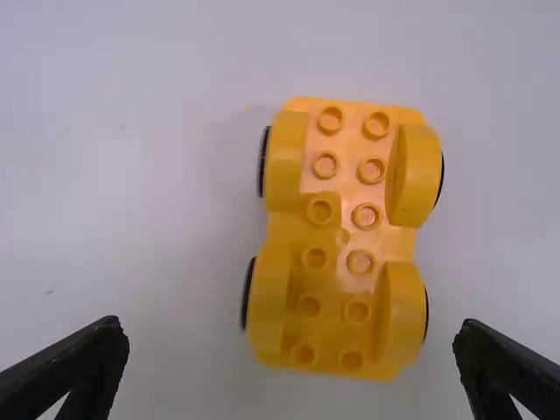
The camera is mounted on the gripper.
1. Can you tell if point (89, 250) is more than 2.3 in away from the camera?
Yes
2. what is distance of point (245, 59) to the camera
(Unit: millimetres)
140 mm
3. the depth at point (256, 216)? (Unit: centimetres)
13.7 cm
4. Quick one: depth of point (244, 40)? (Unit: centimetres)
14.0 cm
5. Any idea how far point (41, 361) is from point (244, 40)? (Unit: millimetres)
128 mm
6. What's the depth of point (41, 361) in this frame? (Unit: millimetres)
66 mm
